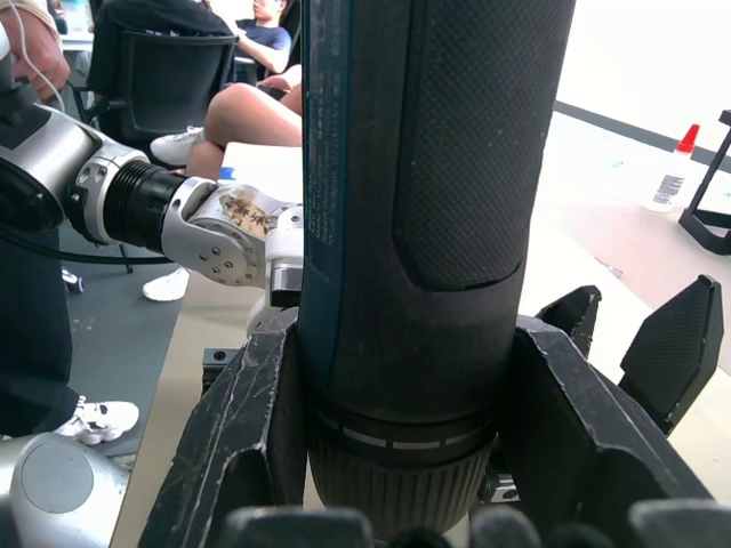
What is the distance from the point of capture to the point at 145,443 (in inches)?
8.87

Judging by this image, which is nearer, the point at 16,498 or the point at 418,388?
the point at 418,388

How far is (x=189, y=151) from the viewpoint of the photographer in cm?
143.7

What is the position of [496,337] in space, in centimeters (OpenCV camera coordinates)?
(2.0, 1.0, 7.1)

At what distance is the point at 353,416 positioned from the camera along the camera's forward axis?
7.3cm

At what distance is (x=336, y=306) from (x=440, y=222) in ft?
0.066

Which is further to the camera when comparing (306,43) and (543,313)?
(543,313)

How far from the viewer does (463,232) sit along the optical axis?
0.201 feet

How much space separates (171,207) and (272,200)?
6.1 centimetres

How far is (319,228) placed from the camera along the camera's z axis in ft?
0.219

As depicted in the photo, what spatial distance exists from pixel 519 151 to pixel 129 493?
0.224m

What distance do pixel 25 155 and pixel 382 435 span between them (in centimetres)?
27.9

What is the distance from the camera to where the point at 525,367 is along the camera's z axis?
2.96 inches

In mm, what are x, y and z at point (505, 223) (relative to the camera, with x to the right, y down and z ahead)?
(19, -7, 63)

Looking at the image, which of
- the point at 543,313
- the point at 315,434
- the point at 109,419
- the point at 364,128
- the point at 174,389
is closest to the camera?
the point at 364,128

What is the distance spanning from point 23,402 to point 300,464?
106.3cm

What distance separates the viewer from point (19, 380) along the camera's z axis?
858mm

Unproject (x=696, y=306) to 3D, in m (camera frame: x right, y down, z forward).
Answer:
(0.109, 0.010, 0.148)

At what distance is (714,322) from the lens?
0.145 m

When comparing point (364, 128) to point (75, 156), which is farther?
point (75, 156)

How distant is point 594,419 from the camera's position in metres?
0.059

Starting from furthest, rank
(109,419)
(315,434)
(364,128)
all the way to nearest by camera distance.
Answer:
(109,419) → (315,434) → (364,128)

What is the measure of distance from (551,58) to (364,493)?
0.075 m
